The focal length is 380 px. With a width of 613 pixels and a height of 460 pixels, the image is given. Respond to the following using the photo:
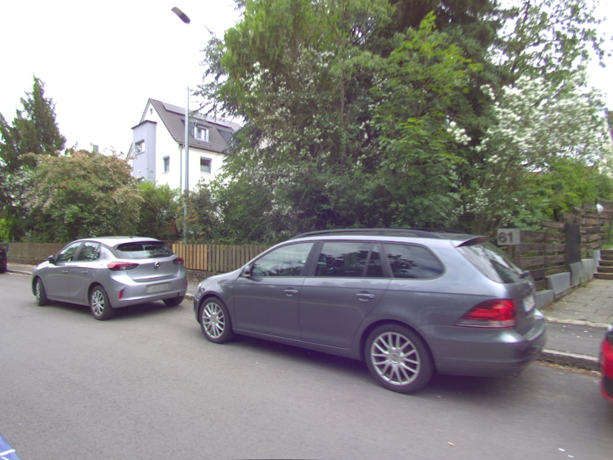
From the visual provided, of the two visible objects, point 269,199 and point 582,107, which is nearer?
point 582,107

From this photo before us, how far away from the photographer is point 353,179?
7889 mm

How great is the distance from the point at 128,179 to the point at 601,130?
17.0m

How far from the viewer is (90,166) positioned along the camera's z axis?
16.0 m

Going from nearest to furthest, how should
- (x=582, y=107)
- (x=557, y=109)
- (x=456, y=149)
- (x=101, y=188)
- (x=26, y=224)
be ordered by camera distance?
(x=582, y=107), (x=557, y=109), (x=456, y=149), (x=101, y=188), (x=26, y=224)

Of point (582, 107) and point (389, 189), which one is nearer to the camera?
point (582, 107)

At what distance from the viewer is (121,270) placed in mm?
6325

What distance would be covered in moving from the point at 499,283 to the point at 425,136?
4474 millimetres

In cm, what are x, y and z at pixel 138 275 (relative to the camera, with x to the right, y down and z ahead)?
(-295, 78, 650)

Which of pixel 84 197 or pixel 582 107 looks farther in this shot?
pixel 84 197

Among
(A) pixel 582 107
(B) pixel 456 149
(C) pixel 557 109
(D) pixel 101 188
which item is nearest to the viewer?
(A) pixel 582 107

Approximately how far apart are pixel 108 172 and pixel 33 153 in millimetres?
5738

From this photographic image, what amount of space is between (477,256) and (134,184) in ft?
52.5

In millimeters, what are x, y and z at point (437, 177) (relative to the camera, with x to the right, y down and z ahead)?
(2560, -1000, 7727)

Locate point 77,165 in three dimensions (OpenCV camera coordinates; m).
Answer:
(-9.93, -2.73, 15.91)

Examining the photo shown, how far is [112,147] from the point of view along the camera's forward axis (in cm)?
1701

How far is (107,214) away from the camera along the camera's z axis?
15233 mm

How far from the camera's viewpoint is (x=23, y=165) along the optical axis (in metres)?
17.6

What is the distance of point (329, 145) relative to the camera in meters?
8.69

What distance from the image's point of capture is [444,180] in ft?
24.8

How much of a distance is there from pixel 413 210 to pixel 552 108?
2705mm

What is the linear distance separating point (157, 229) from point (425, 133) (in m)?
20.5

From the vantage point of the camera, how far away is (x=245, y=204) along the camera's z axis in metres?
10.4
